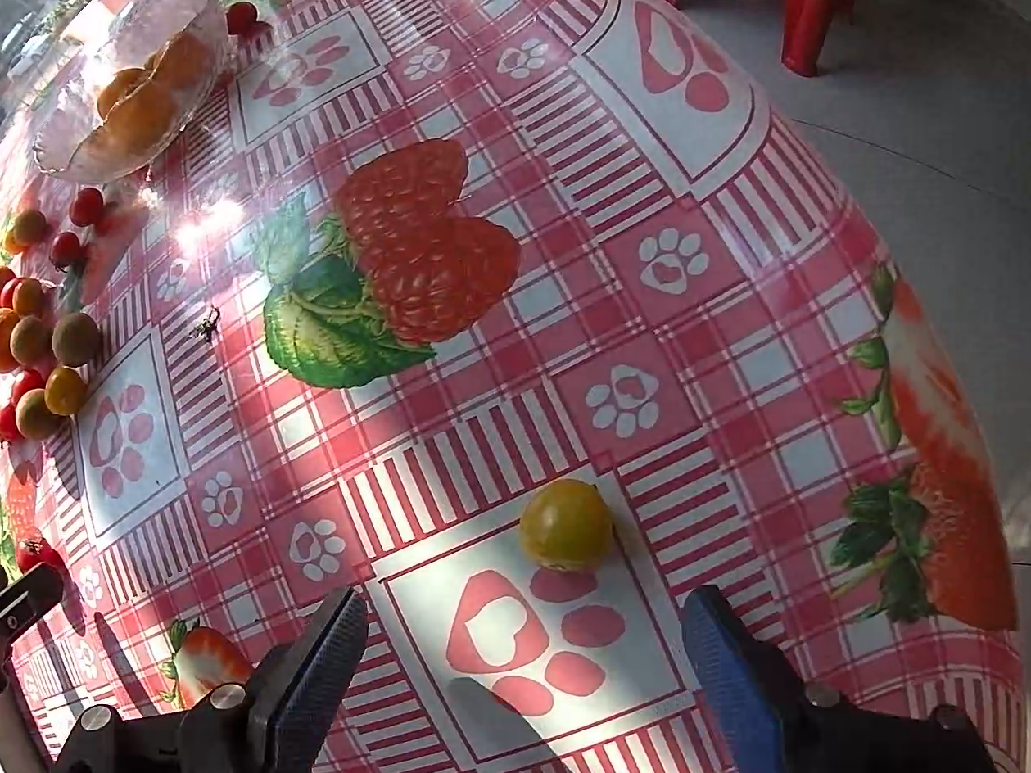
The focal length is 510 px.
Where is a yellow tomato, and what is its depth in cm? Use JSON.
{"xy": [564, 522], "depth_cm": 11.2}
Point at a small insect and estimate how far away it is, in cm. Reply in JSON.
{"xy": [207, 325], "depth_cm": 14.4}
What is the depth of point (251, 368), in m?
0.14
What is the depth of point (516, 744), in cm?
12.5
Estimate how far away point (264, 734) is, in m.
0.06
